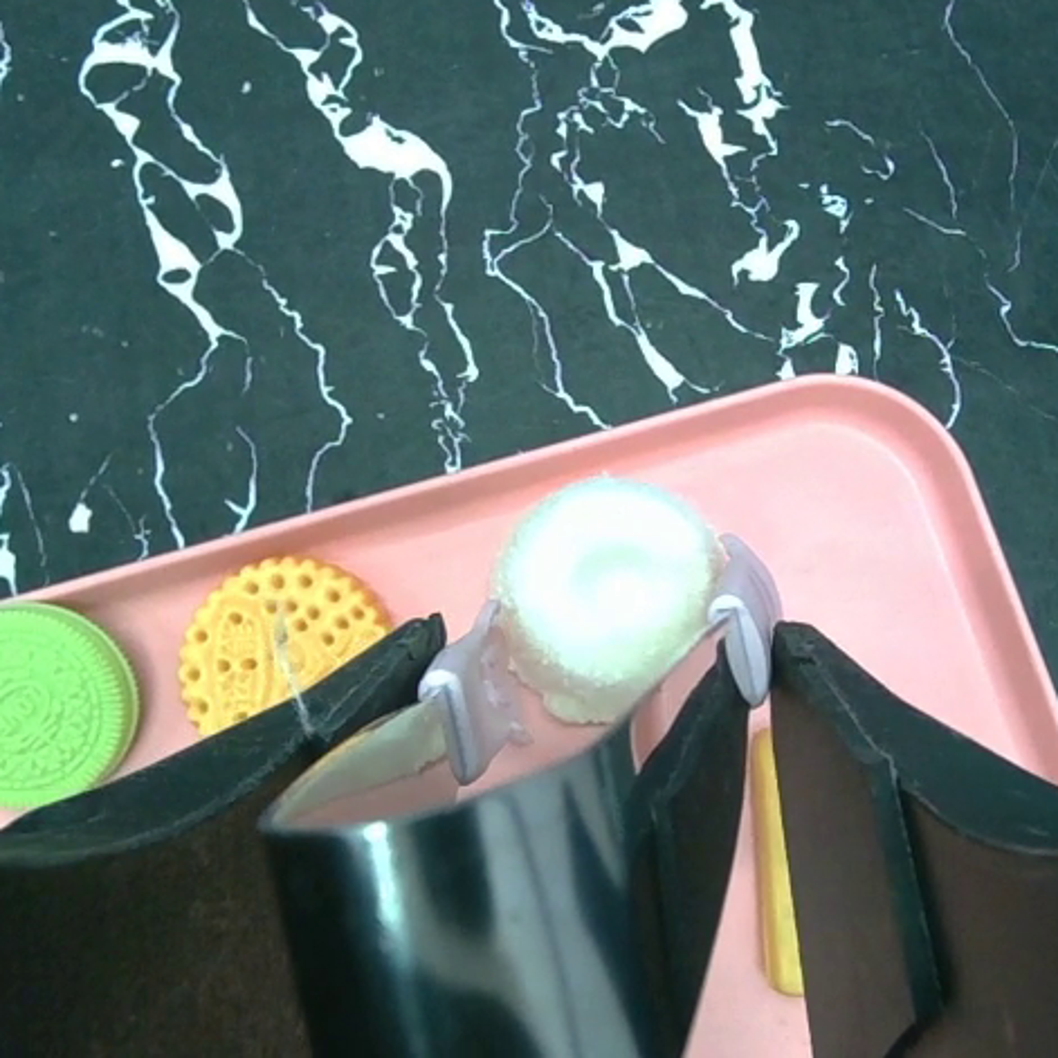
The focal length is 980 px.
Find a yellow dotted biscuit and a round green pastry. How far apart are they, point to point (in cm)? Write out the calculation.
Yellow dotted biscuit: at (297, 607), depth ≈ 21.8 cm
Round green pastry: at (25, 704), depth ≈ 20.8 cm
Difference across the image ≈ 5.9 cm
Depth difference = 21.8 − 20.8 = 1.0 cm
Total distance = √(difference across the image² + depth difference²) = √(5.9² + 1.0²) = 6.0 cm
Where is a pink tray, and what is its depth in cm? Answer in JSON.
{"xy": [814, 461], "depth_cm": 23.8}
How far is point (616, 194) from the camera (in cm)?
25.7
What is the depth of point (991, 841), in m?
0.061
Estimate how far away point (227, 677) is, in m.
0.213
